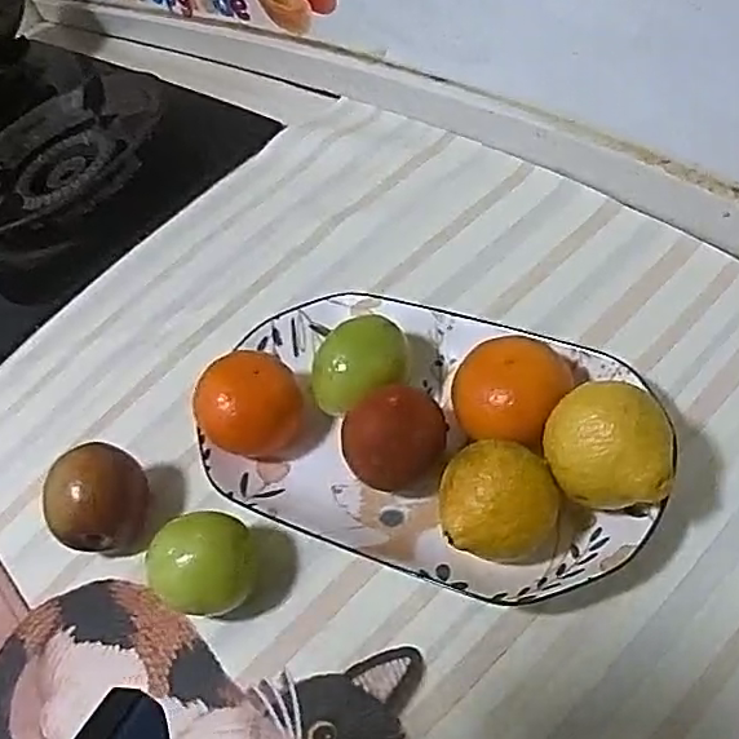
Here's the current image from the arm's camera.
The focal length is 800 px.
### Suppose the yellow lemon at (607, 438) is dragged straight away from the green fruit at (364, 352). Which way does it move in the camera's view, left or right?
right

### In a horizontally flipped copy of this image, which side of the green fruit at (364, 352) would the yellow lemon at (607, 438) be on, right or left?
left

